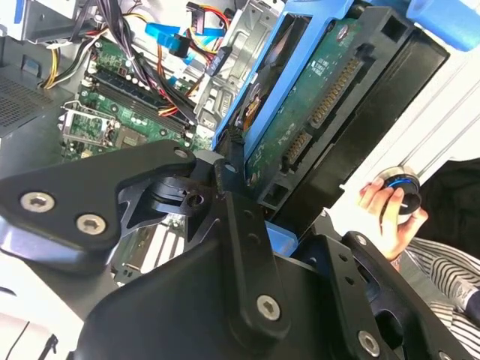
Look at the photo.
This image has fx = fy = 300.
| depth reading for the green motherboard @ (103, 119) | 42.1 cm |
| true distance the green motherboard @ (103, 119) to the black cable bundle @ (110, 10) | 18.6 cm |
